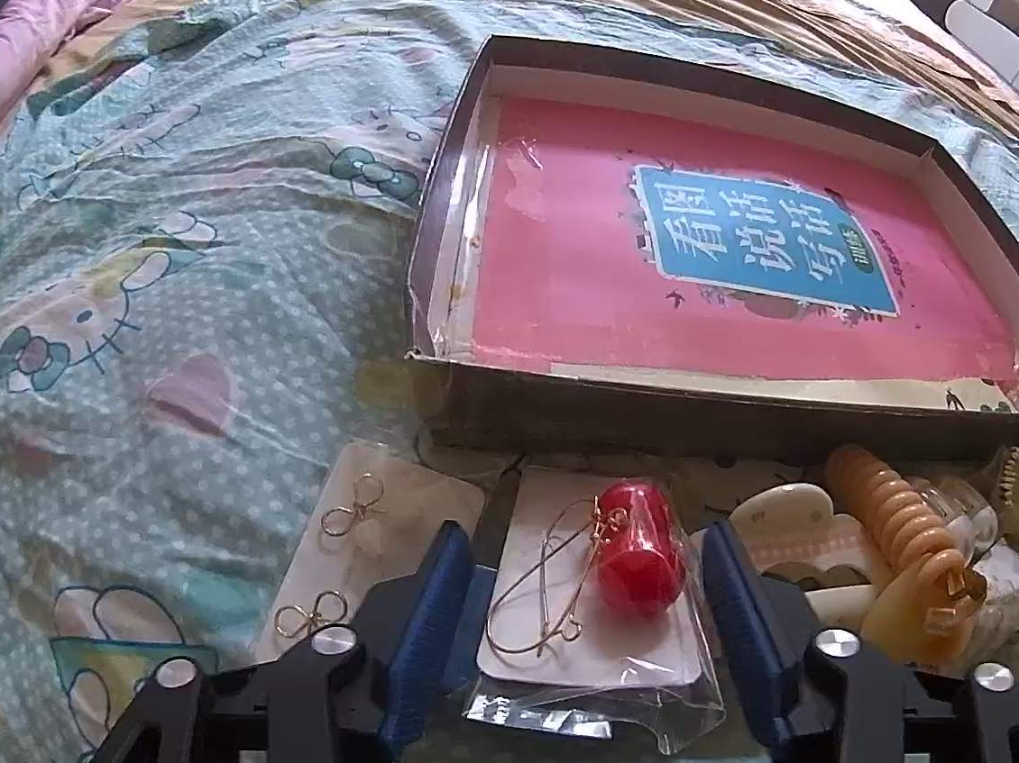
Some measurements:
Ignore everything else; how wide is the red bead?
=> 0.018 m
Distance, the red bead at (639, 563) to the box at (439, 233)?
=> 0.125 m
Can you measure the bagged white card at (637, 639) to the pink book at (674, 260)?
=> 0.158 m
